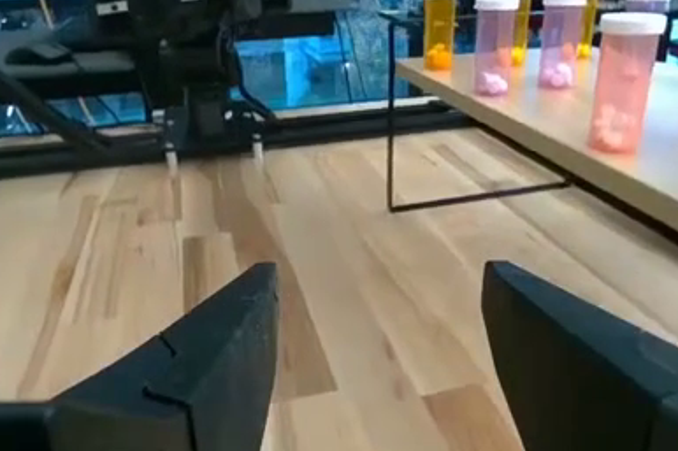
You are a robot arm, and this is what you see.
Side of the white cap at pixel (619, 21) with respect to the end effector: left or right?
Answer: right
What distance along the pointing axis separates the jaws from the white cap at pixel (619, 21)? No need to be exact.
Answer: ~17 cm
